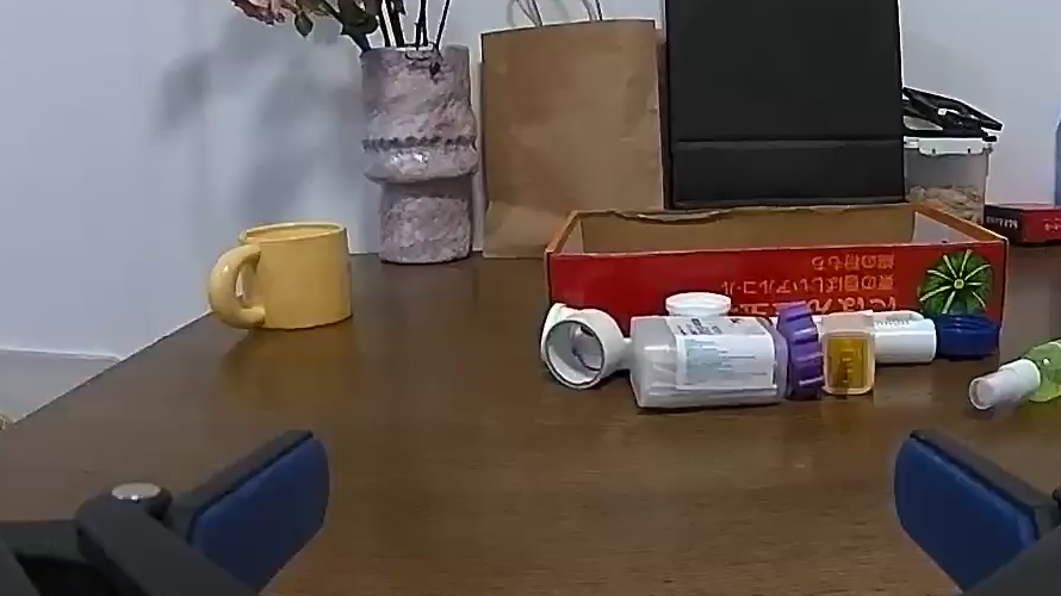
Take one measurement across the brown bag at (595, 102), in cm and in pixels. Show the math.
Real size: about 20.9 cm
Edges: (480, 106), (658, 101)
Size in the image = sqrt((658 - 480)^2 + (106 - 101)^2) = 178 px
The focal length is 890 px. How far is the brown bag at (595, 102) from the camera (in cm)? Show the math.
Distance = focal length * real size / size in the image = 890 * 20.9 / 178 = 104.5 cm
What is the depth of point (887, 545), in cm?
33.0
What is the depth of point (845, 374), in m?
0.503
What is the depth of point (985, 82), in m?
1.029
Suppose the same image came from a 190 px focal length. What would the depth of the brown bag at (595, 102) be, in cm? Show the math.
Distance = focal length * real size / size in the image = 190 * 20.9 / 178 = 22.3 cm
